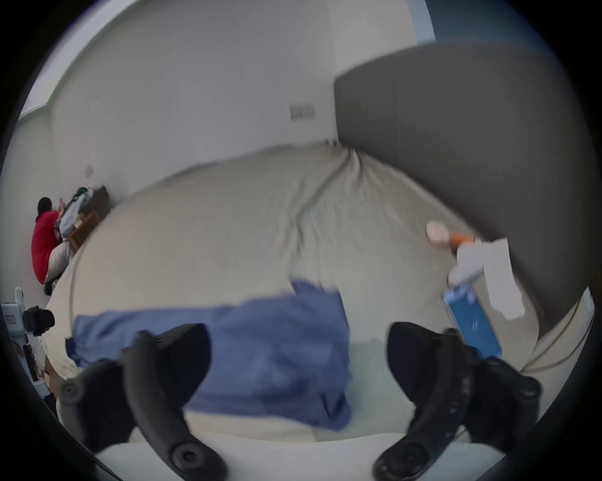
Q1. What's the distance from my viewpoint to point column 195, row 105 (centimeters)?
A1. Depth: 87.2 centimeters.

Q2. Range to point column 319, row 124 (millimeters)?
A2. 1128 millimeters.

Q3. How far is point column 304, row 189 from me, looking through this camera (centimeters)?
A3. About 55.8 centimeters.

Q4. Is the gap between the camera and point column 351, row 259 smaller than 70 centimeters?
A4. yes

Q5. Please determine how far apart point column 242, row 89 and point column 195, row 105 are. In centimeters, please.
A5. I'd say 35.6 centimeters.

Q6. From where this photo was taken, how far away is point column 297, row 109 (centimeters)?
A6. The camera is 103.6 centimeters from point column 297, row 109.

